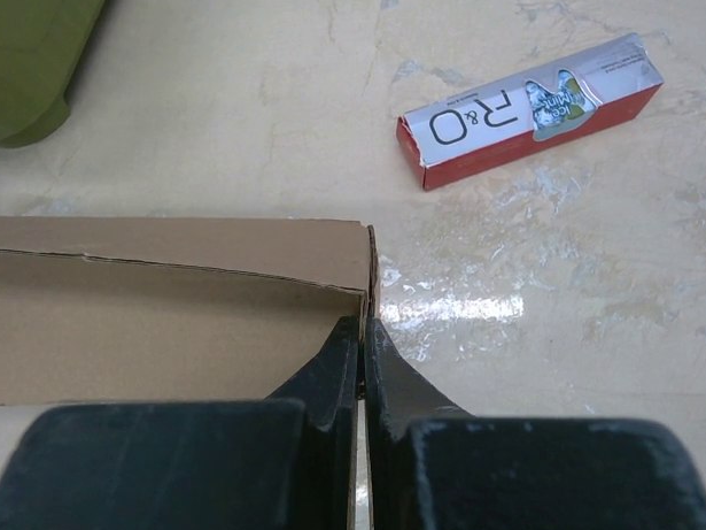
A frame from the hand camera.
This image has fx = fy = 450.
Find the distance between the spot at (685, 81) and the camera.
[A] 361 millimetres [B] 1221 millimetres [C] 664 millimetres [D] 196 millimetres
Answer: A
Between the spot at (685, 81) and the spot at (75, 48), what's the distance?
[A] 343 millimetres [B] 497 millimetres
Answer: B
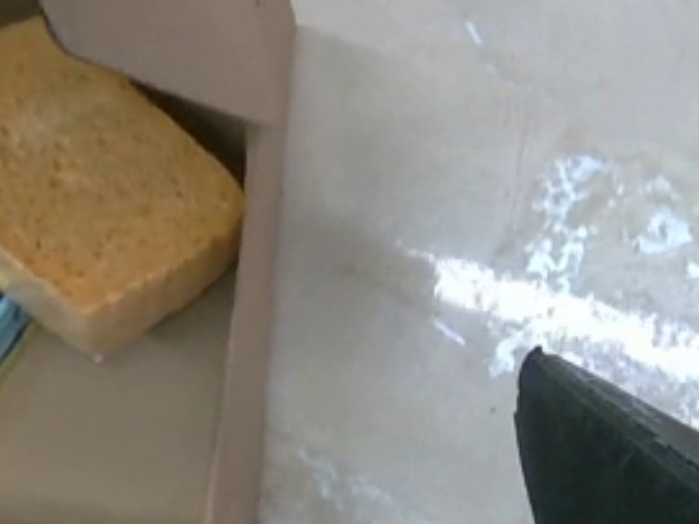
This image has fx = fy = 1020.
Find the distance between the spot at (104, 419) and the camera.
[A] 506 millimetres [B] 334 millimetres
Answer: B
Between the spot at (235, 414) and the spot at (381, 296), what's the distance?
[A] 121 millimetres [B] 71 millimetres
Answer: B
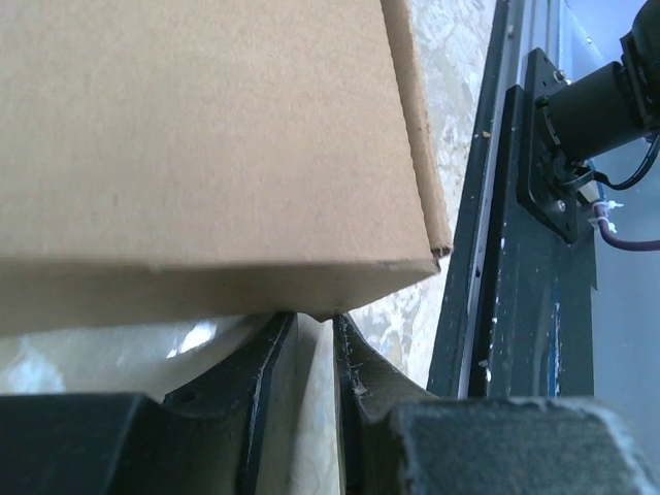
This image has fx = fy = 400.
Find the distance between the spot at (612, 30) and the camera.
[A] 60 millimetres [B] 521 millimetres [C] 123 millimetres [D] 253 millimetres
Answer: B
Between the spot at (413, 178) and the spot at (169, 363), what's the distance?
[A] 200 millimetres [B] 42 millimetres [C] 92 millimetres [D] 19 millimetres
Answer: C
